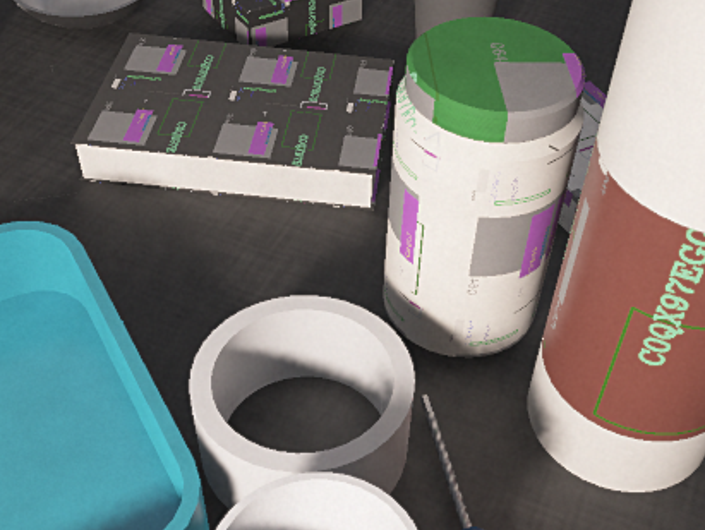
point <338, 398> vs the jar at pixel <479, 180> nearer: The jar at pixel <479, 180>.
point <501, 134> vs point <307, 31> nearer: Point <501, 134>.
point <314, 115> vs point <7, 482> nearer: Point <7, 482>.
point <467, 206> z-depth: 380 millimetres.
